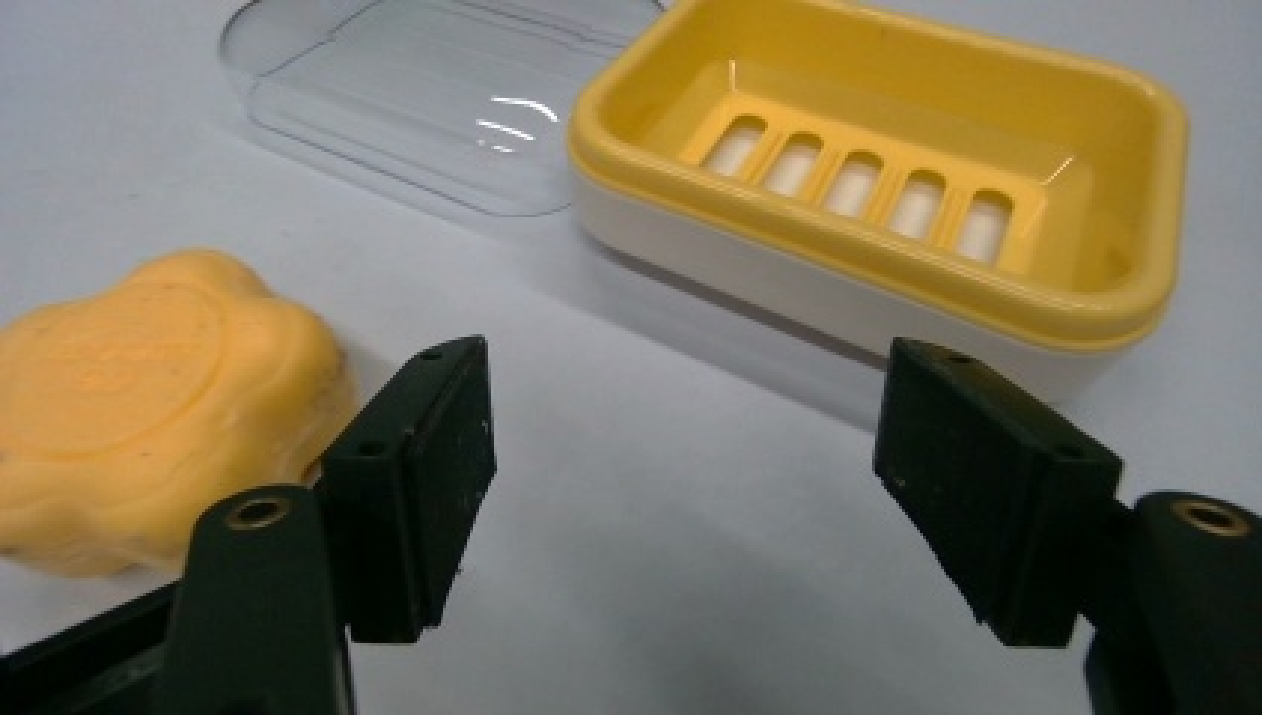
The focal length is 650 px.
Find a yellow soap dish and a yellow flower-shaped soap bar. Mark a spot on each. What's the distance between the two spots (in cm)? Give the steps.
Yellow soap dish: pixel (906, 174), depth ≈ 17.8 cm
Yellow flower-shaped soap bar: pixel (177, 385), depth ≈ 10.9 cm
Gap across the image ≈ 16.3 cm
Depth gap = 17.8 − 10.9 = 6.9 cm
Straight-line distance = √(gap across the image² + depth gap²) = √(16.3² + 6.9²) = 17.7 cm
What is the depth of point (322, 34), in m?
0.240
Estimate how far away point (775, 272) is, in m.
0.139
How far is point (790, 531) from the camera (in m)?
0.129
